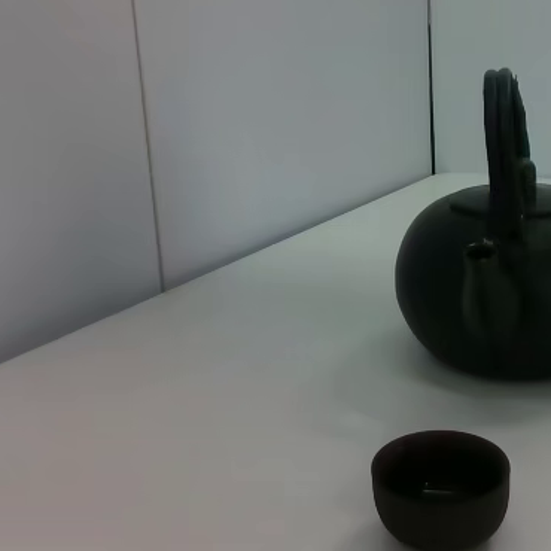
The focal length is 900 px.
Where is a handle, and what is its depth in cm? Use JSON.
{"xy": [507, 133], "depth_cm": 44.3}
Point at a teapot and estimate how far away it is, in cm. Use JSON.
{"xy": [523, 274], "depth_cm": 43.3}
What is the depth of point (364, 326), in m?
0.559
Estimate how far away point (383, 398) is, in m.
0.463
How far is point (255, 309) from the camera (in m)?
0.603
